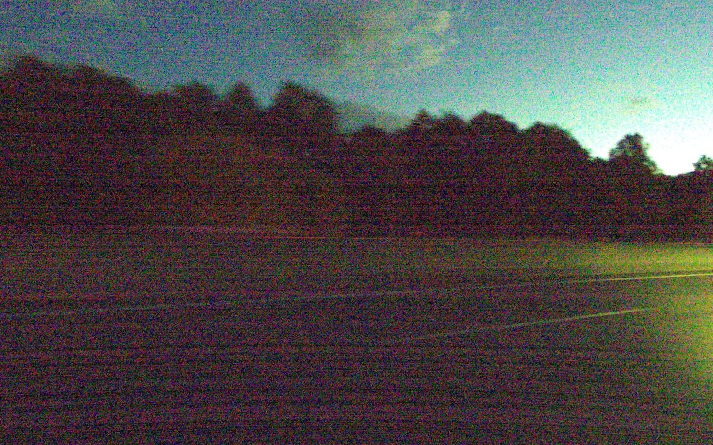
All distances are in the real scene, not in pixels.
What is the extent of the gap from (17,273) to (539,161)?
81.4 meters

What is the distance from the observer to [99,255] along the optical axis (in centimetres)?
865

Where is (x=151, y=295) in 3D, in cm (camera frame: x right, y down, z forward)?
(-401, 138, 895)

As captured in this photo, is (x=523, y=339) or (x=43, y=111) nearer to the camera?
(x=523, y=339)

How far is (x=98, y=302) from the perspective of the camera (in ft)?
27.2

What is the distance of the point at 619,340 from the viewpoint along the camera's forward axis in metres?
6.97

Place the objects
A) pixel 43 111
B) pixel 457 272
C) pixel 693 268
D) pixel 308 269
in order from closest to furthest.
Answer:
pixel 308 269
pixel 457 272
pixel 693 268
pixel 43 111

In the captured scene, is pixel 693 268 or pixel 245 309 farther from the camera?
pixel 693 268

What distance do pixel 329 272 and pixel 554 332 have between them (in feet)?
18.2

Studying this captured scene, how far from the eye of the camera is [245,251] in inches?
407

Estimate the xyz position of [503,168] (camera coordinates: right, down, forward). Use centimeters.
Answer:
(2334, -828, 7712)

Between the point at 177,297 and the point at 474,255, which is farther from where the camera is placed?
the point at 474,255

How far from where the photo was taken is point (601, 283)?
1485 centimetres

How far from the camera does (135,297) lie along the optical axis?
8800 millimetres

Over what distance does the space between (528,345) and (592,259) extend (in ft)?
42.7

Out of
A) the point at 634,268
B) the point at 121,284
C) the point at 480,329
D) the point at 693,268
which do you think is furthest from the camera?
the point at 693,268

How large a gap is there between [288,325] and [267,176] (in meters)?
32.8

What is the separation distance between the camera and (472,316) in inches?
332

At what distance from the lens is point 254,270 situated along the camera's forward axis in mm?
10384

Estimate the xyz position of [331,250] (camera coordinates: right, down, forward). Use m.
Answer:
(-0.63, 0.68, 11.62)

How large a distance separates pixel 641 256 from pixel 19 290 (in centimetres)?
2110

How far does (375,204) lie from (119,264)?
204 feet

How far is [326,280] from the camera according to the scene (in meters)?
11.3
